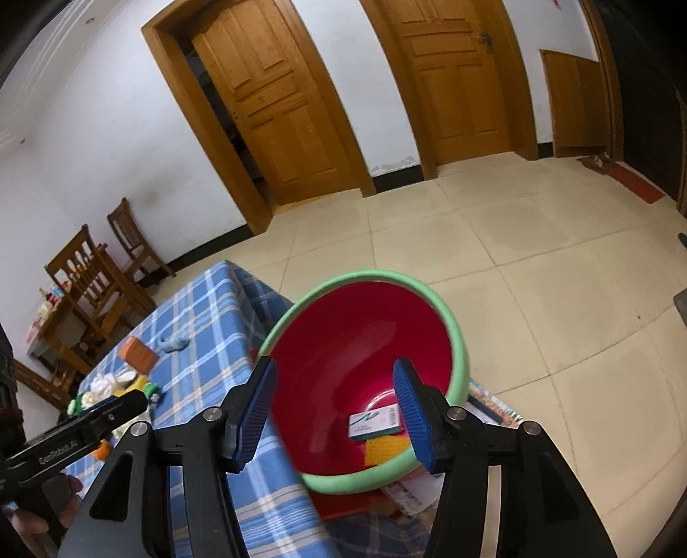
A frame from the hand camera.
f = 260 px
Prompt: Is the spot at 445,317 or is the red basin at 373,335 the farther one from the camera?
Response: I'd go with the red basin at 373,335.

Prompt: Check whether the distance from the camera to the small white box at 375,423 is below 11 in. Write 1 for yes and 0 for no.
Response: 0

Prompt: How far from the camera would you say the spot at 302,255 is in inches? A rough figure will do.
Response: It's 60 in away.

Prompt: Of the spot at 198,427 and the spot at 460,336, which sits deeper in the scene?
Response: I'd go with the spot at 460,336.

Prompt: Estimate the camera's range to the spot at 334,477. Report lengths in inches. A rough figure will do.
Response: Its depth is about 7 in.

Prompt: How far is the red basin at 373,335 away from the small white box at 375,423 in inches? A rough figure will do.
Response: Somewhere around 6 in.

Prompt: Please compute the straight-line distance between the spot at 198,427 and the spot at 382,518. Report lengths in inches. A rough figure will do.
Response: Somewhere around 15 in.

